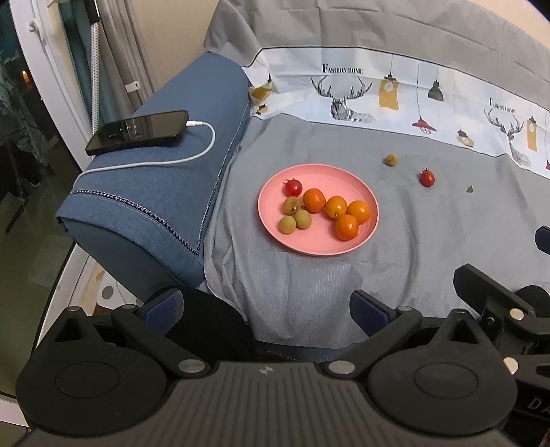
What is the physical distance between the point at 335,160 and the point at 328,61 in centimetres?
36.3

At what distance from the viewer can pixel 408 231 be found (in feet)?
1.28

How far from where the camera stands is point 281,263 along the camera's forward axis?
370 millimetres

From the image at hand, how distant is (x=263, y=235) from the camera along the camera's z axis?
396 millimetres

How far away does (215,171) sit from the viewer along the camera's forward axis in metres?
0.43

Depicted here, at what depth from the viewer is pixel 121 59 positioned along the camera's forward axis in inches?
23.81

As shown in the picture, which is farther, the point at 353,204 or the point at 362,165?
the point at 362,165

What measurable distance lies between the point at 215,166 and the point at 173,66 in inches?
31.17

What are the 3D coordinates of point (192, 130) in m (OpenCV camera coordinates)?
(-0.118, -0.155, 0.363)

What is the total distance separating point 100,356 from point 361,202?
0.40 m

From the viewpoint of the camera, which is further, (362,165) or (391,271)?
(362,165)

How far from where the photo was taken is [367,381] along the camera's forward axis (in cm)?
5.4

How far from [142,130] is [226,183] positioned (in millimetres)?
180

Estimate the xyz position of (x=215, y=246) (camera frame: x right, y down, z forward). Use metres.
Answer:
(-0.080, 0.024, 0.381)

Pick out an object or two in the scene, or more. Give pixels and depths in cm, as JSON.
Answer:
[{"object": "loose longan", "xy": [392, 159], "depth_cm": 49.3}, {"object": "pink plate", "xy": [275, 225], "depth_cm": 40.7}, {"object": "black phone", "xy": [137, 131], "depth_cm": 32.2}, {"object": "loose cherry tomato", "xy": [427, 178], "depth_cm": 44.8}, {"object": "small green leaf", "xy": [469, 188], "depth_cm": 44.2}]

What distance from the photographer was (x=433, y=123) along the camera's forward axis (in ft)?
1.94

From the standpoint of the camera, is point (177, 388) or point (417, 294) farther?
point (417, 294)

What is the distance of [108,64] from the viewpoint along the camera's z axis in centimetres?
58.2
